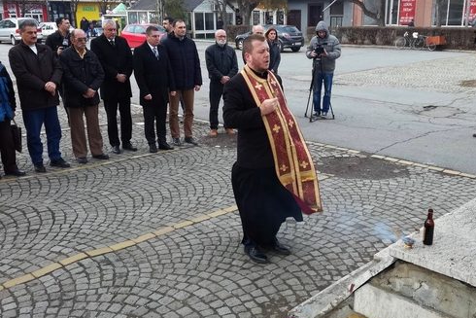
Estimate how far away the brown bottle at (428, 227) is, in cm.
330.7
